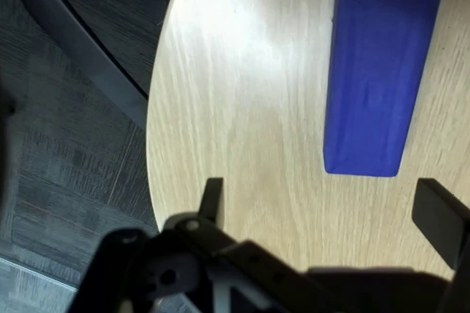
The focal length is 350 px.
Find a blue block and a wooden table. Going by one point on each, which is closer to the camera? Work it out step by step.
Blue block: pixel (378, 89), depth ≈ 21.4 cm
Wooden table: pixel (240, 141), depth ≈ 28.1 cm
Depths: 21.4 < 28.1
Closer to the camera: blue block
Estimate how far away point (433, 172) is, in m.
0.275
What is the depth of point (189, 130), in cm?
28.0
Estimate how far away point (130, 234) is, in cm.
10.6
